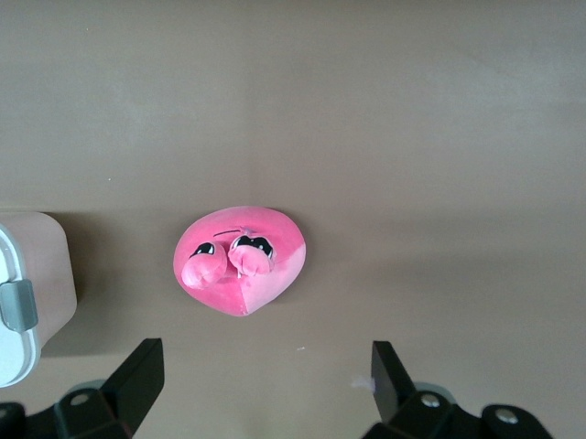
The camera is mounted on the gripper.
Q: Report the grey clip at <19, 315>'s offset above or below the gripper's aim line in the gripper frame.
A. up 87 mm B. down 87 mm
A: B
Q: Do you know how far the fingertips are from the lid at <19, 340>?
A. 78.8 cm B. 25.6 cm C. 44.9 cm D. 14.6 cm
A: C
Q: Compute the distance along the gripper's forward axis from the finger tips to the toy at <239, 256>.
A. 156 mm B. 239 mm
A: B
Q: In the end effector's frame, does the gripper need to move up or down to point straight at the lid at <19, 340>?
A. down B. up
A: A
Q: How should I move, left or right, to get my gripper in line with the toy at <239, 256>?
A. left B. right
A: A
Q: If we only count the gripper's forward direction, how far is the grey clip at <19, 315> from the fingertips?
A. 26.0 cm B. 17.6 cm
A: A
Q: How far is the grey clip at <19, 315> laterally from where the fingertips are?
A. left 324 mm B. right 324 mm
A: A
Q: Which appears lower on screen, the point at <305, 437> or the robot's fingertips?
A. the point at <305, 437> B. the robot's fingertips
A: A
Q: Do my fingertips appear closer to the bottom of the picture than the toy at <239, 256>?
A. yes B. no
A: A
